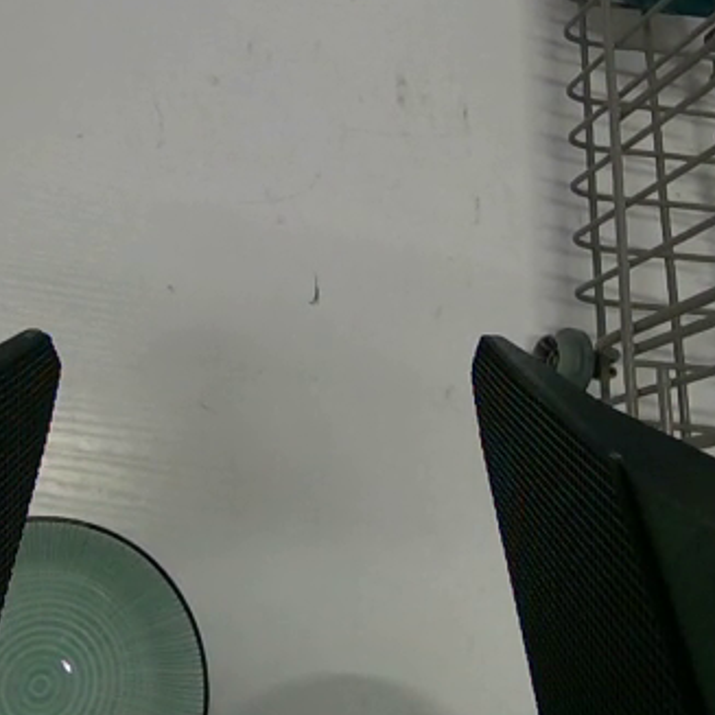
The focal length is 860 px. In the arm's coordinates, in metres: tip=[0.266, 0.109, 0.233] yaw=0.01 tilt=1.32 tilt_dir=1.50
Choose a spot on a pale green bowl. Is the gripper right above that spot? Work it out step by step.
Pale green bowl: at (95, 672)
Where the gripper would land: (120, 513)
Offset right in the picture ≈ -0.008 m
Offset up in the picture ≈ -0.058 m
Picture right, in the arm's axes = (cos(yaw), sin(yaw)) = (cos(0.01), sin(0.01)) = (1.000, 0.010)
Picture up, in the arm's axes = (-sin(yaw), cos(yaw)) = (-0.010, 1.000)
Move = offset right * picture right + offset up * picture up = -0.008 * (1.000, 0.010) + (-0.058) * (-0.010, 1.000) = (-0.007, -0.058) m
Target = tip + move = (0.266, 0.109) + (-0.007, -0.058) = (0.259, 0.051) m
Length of the move = sqrt((-0.007)^2 + (-0.058)^2) = 0.058 m
Lined up (within 0.02 m)? 0.058 >= 0.02, so no
